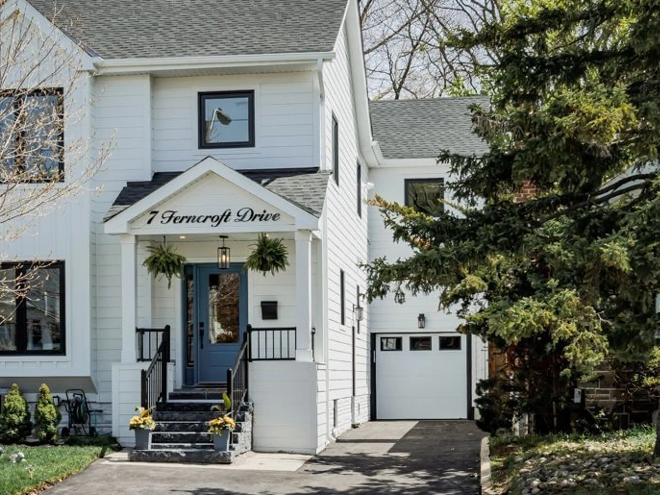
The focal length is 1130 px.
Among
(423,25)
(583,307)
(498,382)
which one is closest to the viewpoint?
(583,307)

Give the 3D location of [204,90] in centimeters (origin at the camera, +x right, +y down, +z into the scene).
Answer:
(-218, -274, 1960)

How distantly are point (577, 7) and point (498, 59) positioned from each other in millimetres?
1033

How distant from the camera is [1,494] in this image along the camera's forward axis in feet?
43.0

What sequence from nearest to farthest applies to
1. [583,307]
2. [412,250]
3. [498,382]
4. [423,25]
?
[583,307]
[498,382]
[412,250]
[423,25]

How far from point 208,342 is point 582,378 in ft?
22.9

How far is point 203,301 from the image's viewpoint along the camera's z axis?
777 inches

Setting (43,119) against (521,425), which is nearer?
(43,119)

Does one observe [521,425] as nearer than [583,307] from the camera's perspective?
No

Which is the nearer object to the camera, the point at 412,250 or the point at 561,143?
the point at 561,143

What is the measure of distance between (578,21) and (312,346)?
24.0 feet

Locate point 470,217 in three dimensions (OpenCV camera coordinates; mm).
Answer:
(1531, -331, 12527)

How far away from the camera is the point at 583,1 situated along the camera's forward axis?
12.9 metres

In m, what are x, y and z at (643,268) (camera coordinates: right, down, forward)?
(2.98, 0.21, 11.08)

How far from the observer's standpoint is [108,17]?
20.8 metres

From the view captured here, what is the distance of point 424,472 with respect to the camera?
1578 centimetres

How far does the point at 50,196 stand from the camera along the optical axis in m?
16.7

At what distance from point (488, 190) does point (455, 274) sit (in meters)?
1.46

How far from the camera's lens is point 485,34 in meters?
12.9

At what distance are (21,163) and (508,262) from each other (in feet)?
24.4

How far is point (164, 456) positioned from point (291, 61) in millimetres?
6914

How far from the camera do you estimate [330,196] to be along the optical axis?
19.8 metres

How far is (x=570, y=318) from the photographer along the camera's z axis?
1105 centimetres
